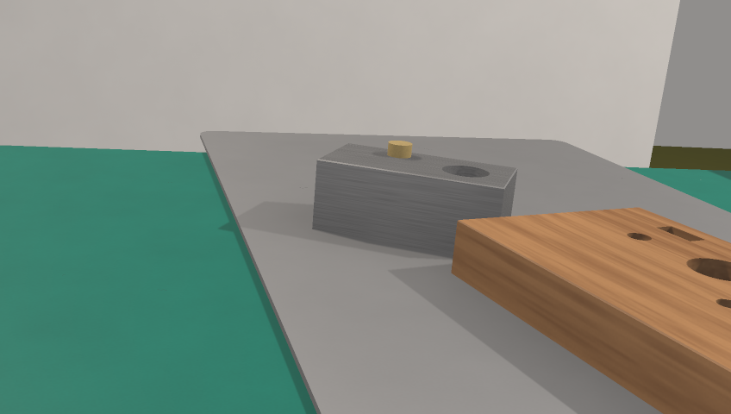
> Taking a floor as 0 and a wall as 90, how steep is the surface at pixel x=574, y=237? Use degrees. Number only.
0
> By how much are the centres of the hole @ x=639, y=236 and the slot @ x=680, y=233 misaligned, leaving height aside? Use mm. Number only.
23
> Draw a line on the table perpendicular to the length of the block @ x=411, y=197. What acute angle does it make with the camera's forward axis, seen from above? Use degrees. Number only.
18
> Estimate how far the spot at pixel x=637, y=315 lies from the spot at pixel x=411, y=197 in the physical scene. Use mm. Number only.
137
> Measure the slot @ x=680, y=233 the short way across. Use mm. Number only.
9
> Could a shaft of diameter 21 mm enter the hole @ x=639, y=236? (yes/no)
No.
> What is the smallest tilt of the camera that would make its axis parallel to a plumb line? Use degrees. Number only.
74
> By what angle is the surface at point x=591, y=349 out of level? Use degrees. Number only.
90
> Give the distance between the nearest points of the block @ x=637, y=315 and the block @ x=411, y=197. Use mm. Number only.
7
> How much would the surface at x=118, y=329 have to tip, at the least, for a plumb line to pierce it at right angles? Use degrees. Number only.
0
